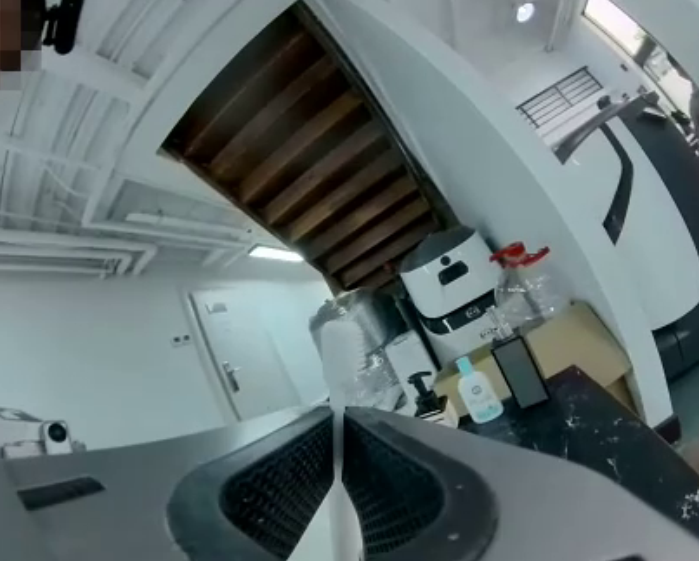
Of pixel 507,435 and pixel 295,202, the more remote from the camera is pixel 295,202.
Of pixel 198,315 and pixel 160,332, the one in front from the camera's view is pixel 160,332.
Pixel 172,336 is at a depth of 7.3 feet.
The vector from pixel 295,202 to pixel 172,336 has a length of 5.8 feet.
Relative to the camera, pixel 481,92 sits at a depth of 2.2 feet.
